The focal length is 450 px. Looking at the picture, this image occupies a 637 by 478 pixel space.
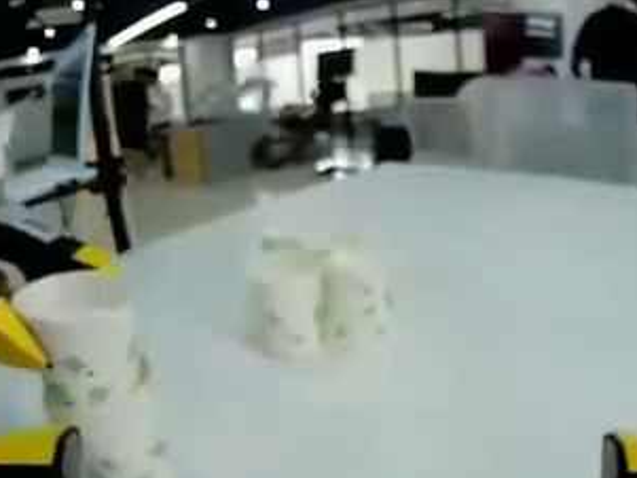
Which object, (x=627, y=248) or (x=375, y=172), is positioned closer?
(x=627, y=248)

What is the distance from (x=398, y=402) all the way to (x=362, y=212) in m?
0.542

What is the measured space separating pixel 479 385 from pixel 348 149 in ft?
16.956

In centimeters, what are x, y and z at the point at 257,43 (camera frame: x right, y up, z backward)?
(-80.6, 252.2, -536.4)

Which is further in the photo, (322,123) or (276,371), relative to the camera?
(322,123)

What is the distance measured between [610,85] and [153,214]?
406.2 centimetres

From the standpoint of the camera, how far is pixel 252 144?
541.6 centimetres

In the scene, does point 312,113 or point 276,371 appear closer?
point 276,371

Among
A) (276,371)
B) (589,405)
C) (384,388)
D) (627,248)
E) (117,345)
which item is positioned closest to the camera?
(117,345)

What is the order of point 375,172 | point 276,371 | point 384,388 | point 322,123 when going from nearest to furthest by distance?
point 384,388, point 276,371, point 375,172, point 322,123

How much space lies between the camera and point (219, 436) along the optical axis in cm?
30.1

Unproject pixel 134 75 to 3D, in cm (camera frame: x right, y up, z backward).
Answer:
(-239.4, 211.2, -518.2)

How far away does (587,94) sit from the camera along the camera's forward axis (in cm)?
95.0

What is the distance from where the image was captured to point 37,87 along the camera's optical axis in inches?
197.30

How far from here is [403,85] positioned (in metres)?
5.384

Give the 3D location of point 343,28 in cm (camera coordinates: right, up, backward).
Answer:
(31.1, 272.3, -534.3)

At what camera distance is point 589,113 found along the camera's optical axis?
0.953 metres

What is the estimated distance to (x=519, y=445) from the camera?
0.257 meters

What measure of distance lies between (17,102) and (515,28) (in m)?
5.845

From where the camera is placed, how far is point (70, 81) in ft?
2.217

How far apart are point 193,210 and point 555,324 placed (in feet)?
13.378

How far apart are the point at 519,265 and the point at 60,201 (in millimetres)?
716

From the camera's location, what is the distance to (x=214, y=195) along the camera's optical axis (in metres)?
4.697
